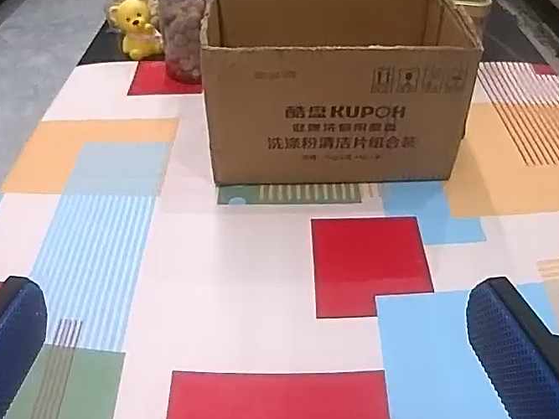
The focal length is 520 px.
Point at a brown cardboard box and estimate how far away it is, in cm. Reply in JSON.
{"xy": [325, 81], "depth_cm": 41.3}
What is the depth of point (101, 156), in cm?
54.0
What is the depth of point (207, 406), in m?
0.318
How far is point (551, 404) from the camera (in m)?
0.068
